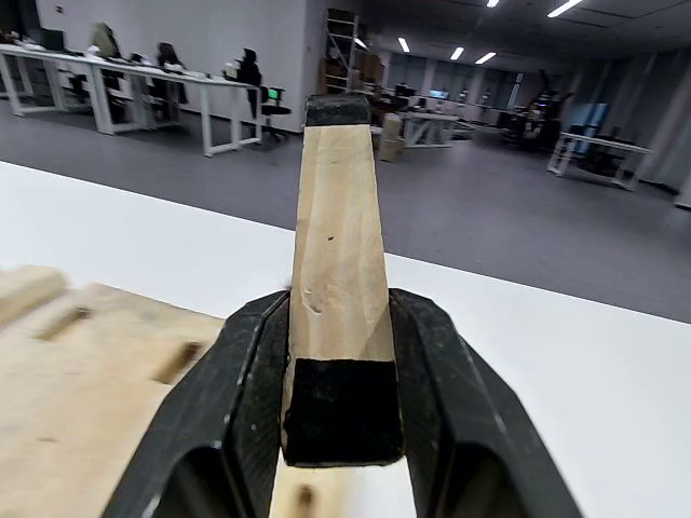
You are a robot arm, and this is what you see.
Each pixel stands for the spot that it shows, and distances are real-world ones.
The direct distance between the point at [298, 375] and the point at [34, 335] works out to 0.23 meters.
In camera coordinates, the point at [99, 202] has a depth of 0.46 meters.
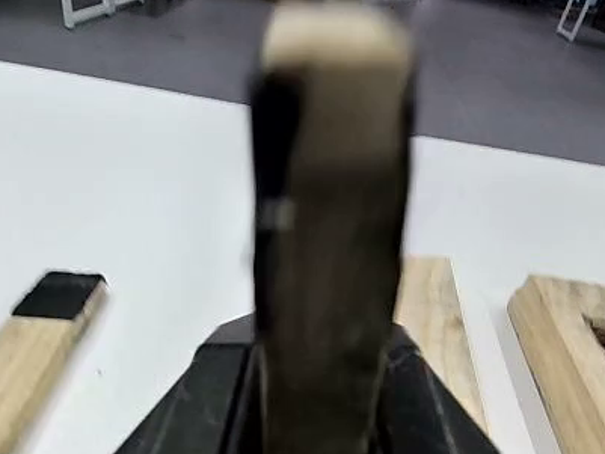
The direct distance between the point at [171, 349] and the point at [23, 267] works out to 0.09 meters.
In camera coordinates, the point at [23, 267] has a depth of 0.22 meters.
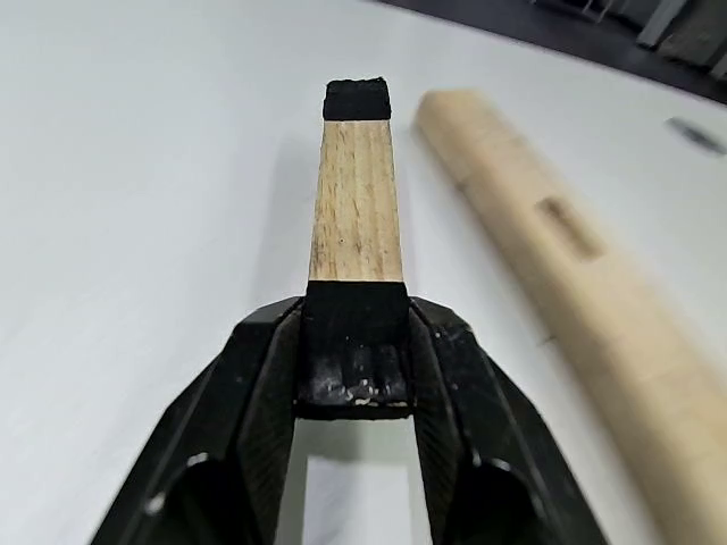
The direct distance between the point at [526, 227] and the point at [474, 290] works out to 0.03 meters.
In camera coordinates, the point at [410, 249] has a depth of 0.14 meters.
